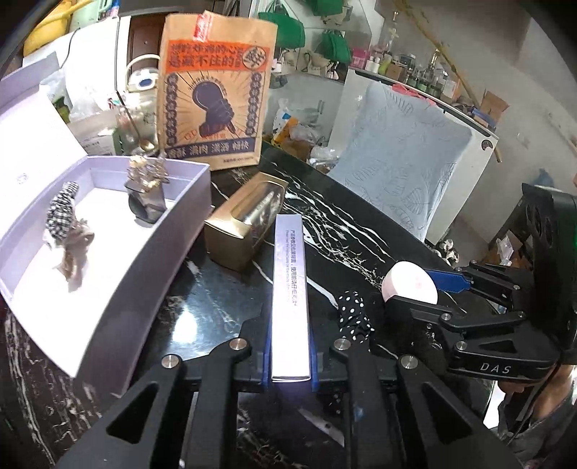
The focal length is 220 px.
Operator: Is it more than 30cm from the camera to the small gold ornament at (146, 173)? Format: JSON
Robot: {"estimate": false}
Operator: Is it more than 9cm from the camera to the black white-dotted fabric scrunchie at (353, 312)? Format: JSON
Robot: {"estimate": true}
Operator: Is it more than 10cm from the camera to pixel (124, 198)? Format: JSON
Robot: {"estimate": true}
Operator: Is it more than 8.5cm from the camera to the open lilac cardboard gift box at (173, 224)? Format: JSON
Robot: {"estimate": true}
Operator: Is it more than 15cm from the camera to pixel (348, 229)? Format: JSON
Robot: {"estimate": true}
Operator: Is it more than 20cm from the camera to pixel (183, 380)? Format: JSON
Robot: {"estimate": false}
